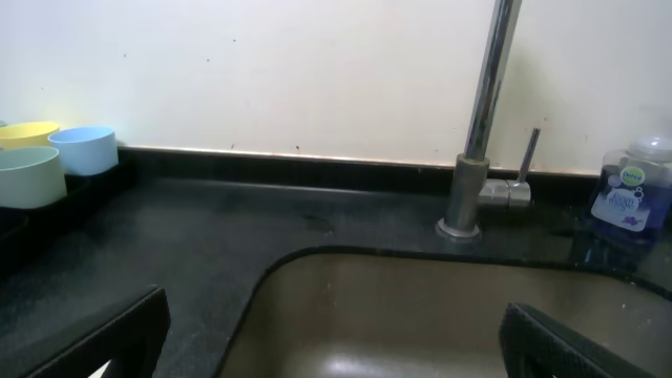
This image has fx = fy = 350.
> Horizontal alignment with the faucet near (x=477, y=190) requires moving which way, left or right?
That's right.
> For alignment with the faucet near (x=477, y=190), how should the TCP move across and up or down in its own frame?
The gripper should go 163 mm to the right and 117 mm down.
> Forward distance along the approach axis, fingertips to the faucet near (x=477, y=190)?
I'd say 289 mm.
